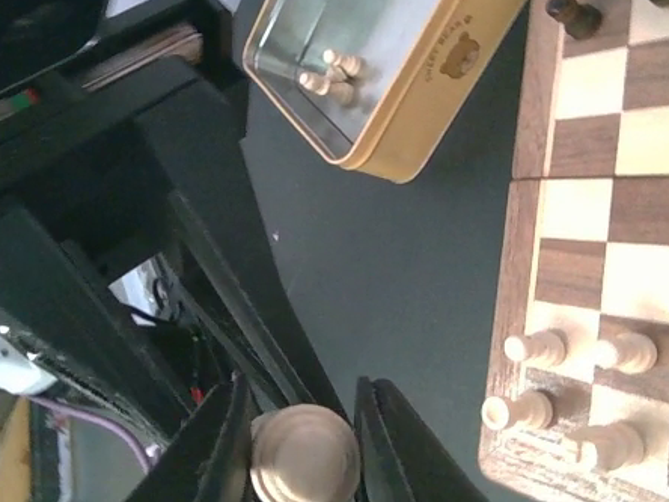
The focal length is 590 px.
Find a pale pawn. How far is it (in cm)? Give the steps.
Location: (630, 353)
Endpoints: (625, 333), (625, 373)
Size in pixels = 373 − 333 = 40 px
True size ≈ 1.5 cm
Depth = focal length × true size ÷ size in pixels = 590 × 1.5 ÷ 40 = 22.1 cm
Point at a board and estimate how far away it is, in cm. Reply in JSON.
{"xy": [641, 229], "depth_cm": 23.9}
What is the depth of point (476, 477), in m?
0.304
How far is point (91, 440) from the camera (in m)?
0.762
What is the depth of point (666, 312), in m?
0.226
